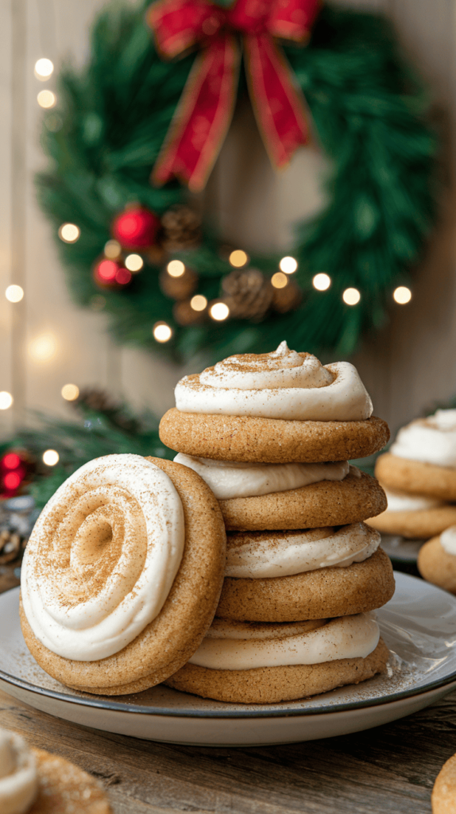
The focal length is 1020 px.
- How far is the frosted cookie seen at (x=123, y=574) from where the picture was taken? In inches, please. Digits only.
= 14.1
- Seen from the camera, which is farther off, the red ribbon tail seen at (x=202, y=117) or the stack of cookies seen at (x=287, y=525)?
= red ribbon tail
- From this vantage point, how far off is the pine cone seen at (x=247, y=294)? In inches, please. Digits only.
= 29.7
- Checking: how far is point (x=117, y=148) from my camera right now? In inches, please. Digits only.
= 31.0
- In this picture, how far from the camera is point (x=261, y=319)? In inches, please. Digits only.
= 30.2
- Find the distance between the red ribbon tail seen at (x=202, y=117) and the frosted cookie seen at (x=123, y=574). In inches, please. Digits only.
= 20.0
